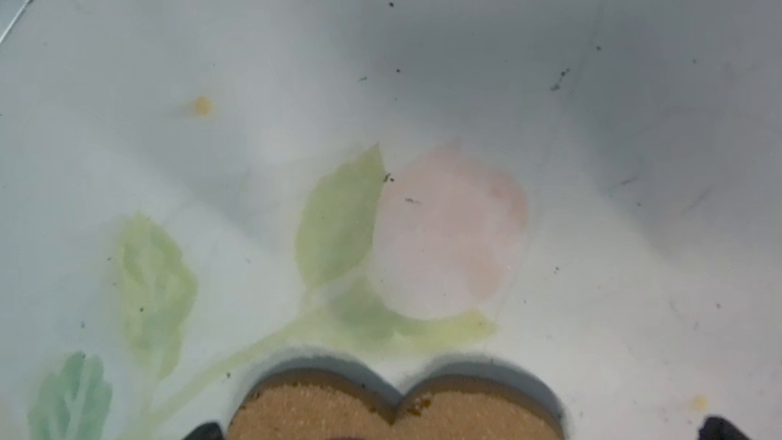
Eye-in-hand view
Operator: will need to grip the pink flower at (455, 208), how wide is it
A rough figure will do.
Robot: 0.04 meters
